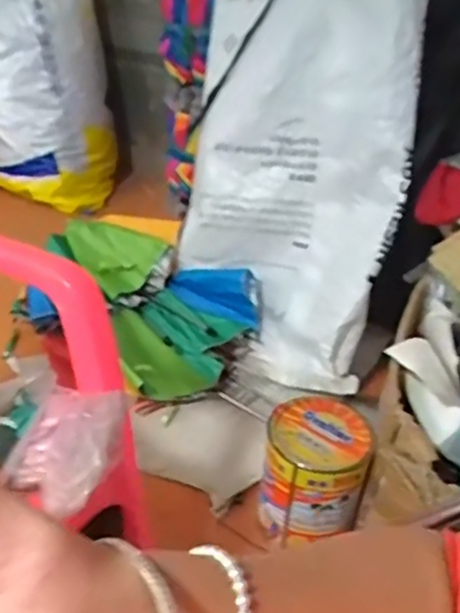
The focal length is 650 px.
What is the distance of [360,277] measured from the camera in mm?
1222

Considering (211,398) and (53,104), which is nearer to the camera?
(211,398)

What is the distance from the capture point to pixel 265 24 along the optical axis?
1243mm

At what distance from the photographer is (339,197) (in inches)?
48.37

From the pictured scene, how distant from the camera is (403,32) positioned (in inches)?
41.80

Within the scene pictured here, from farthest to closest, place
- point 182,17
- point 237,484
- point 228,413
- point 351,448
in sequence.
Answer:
point 182,17, point 228,413, point 237,484, point 351,448

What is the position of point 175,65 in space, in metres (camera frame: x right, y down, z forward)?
(-0.138, -0.598, 1.696)

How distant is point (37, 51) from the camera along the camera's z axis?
5.701ft

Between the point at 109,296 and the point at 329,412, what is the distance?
56.6 cm

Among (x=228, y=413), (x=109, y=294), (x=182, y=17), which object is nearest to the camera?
(x=228, y=413)

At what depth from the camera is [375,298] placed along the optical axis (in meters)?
1.298

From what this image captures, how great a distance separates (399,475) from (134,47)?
65.89 inches

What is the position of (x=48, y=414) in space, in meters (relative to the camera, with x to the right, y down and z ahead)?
(-0.193, 0.116, 0.684)

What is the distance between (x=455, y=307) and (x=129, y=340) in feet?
1.974

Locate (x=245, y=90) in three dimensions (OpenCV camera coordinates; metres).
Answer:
(0.029, -0.401, 1.266)

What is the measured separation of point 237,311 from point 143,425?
30.6 cm

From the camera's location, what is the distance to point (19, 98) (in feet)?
5.918

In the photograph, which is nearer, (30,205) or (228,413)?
(228,413)

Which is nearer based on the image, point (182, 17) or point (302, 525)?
point (302, 525)

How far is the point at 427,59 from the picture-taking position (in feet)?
3.734

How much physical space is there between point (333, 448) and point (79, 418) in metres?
0.391

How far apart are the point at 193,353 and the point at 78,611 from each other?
1.076 metres

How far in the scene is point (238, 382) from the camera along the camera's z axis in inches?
49.92
